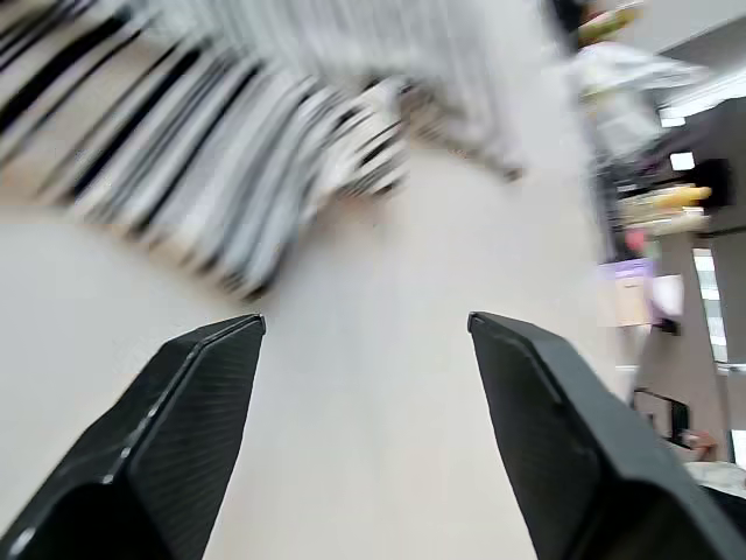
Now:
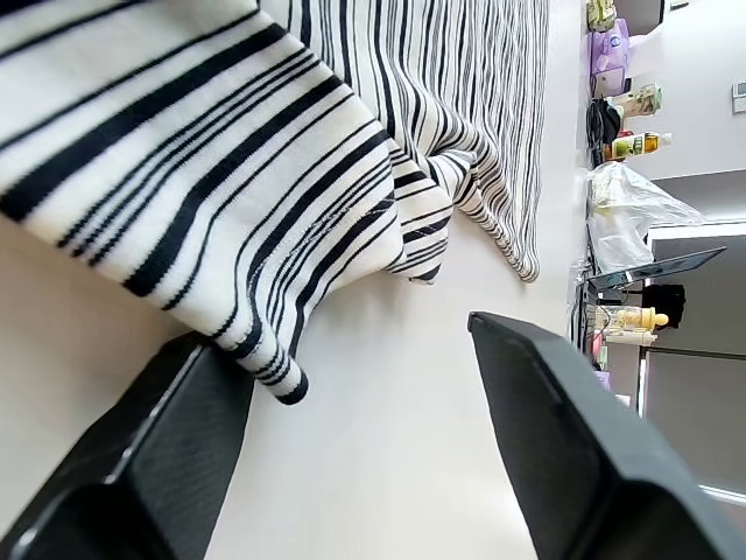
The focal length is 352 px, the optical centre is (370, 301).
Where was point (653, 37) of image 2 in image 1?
out of view
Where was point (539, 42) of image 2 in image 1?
out of view
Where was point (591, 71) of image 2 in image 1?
out of view
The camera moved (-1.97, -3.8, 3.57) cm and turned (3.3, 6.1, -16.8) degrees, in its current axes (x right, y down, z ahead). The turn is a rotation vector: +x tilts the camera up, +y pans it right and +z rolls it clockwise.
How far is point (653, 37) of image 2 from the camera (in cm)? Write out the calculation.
Same point in image 1: out of view, so can't triangulate
Estimated depth ≈ 74.9 cm
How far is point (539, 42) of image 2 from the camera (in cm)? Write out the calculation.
Same point in image 1: out of view, so can't triangulate
Estimated depth ≈ 33.9 cm
